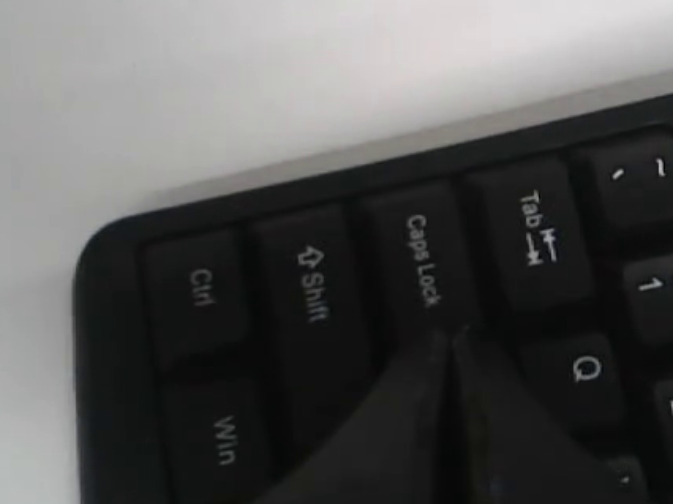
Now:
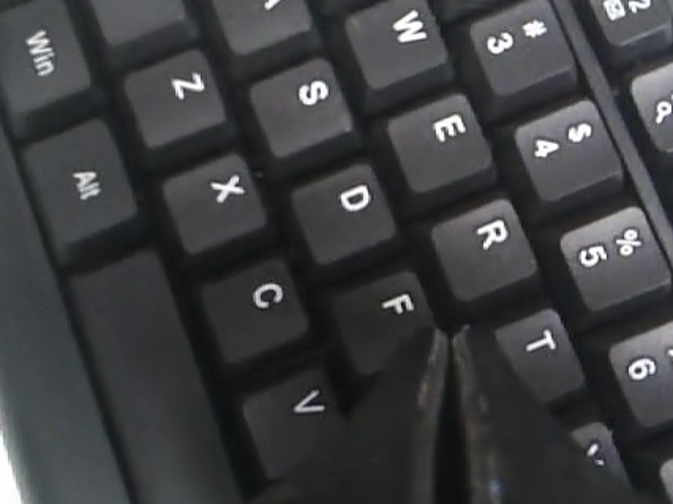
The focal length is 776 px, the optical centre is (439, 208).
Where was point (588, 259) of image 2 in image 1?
out of view
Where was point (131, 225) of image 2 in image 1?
out of view
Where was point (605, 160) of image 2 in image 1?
out of view
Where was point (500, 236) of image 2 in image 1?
out of view
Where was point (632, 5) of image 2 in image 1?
out of view
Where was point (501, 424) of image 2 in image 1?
on the gripper
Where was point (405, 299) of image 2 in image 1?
out of view
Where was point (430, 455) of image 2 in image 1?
on the gripper
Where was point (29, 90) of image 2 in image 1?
[206, 482]
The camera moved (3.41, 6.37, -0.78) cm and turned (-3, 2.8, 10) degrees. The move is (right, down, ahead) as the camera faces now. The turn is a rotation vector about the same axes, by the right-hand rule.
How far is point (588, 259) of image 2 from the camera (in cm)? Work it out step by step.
In image 1: out of view, so can't triangulate
Depth by eye ≈ 12.6 cm
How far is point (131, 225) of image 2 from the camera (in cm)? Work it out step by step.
In image 1: out of view, so can't triangulate
Depth by eye ≈ 13.0 cm
